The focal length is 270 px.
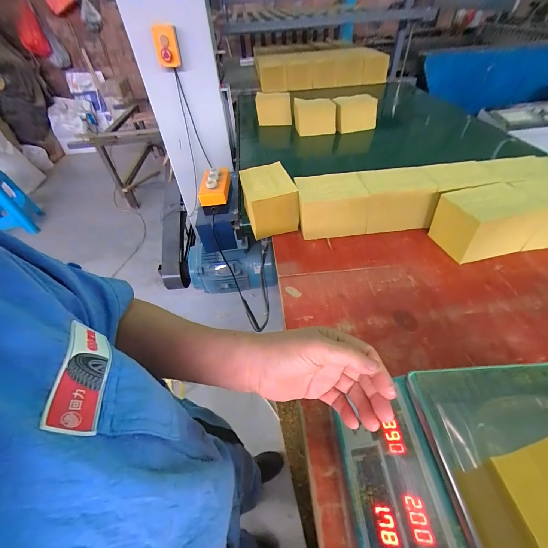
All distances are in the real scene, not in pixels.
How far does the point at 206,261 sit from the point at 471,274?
1076mm

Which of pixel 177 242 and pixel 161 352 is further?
pixel 177 242

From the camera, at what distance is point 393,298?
552 mm

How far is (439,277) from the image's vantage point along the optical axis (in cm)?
58.4

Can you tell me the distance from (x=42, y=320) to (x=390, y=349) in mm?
475

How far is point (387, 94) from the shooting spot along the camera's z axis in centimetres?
188.1

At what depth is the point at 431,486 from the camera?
28.2 centimetres

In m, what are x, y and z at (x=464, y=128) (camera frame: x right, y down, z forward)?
(1.575, -1.201, 2.227)

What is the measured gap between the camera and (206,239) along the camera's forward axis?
76.5cm

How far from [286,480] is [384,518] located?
2.911 ft

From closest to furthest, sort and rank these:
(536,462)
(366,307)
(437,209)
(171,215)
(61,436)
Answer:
(61,436), (536,462), (366,307), (437,209), (171,215)

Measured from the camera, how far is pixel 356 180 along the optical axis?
679 millimetres

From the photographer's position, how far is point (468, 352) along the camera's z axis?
0.460 metres

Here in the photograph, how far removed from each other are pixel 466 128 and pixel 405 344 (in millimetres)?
2580

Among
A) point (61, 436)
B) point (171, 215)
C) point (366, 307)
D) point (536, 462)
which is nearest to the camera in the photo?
point (61, 436)

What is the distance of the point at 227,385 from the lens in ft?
0.902

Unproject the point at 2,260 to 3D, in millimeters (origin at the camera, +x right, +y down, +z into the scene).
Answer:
(-163, -8, 162)

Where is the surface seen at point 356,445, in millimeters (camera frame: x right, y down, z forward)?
(102, 214, 335)

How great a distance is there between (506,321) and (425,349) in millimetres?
174

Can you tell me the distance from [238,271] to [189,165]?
1.787ft

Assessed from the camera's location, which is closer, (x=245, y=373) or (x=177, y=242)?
(x=245, y=373)

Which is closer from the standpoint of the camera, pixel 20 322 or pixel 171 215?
pixel 20 322

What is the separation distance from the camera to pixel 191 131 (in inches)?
43.96
